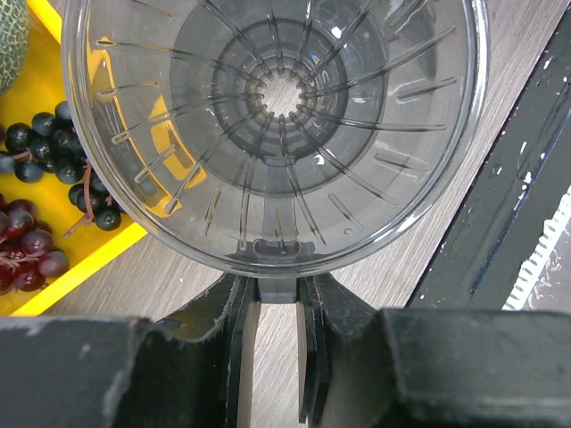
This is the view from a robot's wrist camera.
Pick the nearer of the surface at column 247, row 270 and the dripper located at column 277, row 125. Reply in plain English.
Between the surface at column 247, row 270 and the dripper located at column 277, row 125, the one closer to the camera is the surface at column 247, row 270.

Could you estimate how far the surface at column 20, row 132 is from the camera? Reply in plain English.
The surface at column 20, row 132 lies at roughly 258 mm from the camera.

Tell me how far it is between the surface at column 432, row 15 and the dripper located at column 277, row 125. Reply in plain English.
The estimated distance from the dripper located at column 277, row 125 to the surface at column 432, row 15 is 82 mm.

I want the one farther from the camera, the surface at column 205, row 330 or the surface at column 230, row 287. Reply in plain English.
Of the surface at column 205, row 330 and the surface at column 230, row 287, the more remote from the camera is the surface at column 230, row 287.

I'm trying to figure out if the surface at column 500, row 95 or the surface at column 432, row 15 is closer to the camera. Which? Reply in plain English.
Between the surface at column 432, row 15 and the surface at column 500, row 95, the nearer to the camera turns out to be the surface at column 432, row 15.

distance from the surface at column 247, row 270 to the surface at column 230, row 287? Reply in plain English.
The surface at column 247, row 270 and the surface at column 230, row 287 sit about 8 mm from each other.

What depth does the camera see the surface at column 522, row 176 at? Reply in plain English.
In this image, the depth of the surface at column 522, row 176 is roughly 380 mm.

